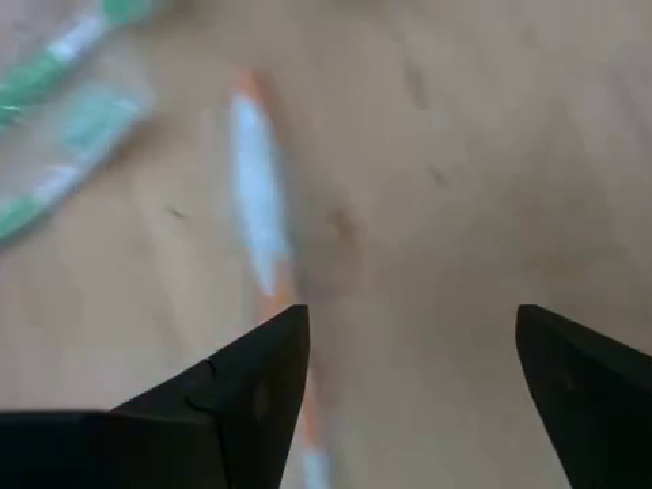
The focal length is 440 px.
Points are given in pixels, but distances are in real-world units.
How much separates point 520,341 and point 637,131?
0.06 meters

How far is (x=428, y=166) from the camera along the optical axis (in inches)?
4.52

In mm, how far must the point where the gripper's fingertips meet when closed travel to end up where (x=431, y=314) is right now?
11

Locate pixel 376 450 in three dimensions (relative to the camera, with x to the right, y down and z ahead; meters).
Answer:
(0.015, 0.060, 0.126)

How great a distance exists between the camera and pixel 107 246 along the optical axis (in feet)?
0.56

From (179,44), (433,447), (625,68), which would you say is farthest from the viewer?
(179,44)

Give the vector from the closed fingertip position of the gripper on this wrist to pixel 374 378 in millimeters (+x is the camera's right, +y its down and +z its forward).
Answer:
(-8, 20, 18)

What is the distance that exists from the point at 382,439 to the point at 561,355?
0.06 m

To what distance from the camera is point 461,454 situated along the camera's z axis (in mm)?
115

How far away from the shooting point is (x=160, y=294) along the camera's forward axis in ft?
0.53

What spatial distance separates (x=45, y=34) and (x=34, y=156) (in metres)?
0.05

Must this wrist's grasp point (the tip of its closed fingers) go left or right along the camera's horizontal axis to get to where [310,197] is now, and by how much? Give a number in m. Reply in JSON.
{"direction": "left", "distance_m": 0.026}

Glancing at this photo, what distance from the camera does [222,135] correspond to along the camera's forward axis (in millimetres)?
145

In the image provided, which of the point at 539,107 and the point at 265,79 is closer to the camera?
the point at 539,107

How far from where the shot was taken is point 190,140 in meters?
0.15

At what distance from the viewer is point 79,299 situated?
0.591 ft

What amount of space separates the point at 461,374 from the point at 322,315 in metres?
0.04

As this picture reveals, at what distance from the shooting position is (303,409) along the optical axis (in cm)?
13.7

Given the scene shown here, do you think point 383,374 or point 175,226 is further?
point 175,226

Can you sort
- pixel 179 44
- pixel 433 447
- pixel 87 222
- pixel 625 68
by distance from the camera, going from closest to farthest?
pixel 625 68 < pixel 433 447 < pixel 179 44 < pixel 87 222

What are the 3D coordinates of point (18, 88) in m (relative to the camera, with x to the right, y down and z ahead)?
(-0.120, -0.061, 0.183)

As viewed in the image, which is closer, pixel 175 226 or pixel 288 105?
pixel 288 105

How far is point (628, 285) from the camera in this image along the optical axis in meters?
0.10

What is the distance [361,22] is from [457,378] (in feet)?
0.33

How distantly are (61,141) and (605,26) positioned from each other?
186mm

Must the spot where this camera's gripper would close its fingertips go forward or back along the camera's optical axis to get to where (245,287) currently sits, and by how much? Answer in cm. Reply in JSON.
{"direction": "forward", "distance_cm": 3.6}

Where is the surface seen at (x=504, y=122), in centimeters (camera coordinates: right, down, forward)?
(4.5, -3.1, 10.5)
